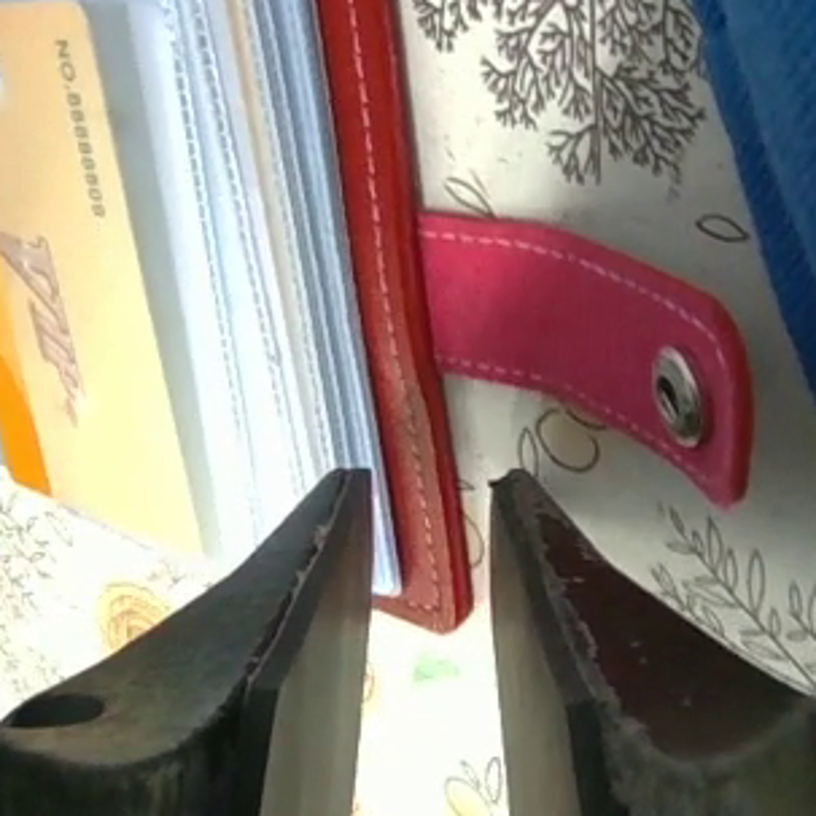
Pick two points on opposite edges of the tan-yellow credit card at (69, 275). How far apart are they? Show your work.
Real span ≈ 8.5 cm
Edge pixels: (10, 3), (125, 532)
Apparent span = √((125 - 10)² + (532 - 3)²) = 541 px
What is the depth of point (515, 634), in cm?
11.9
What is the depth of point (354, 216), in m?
0.15
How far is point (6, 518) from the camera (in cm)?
25.7
